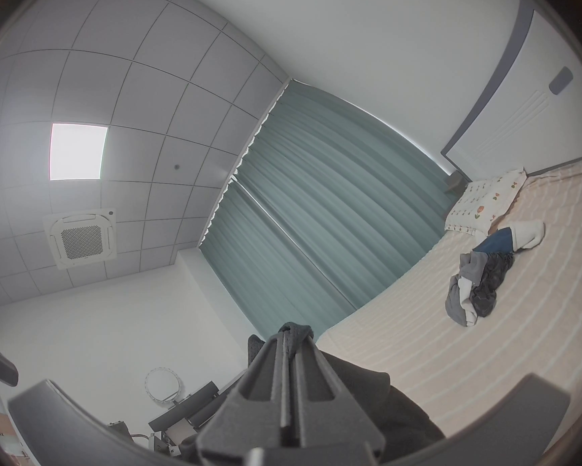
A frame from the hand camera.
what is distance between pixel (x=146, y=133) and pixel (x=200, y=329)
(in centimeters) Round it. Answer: 285
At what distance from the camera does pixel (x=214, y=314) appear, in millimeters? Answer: 2500
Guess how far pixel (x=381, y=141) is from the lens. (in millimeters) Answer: 1610
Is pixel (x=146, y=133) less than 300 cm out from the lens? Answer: yes
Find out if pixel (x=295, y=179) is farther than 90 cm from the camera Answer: yes
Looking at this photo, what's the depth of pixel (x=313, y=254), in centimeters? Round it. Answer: 210
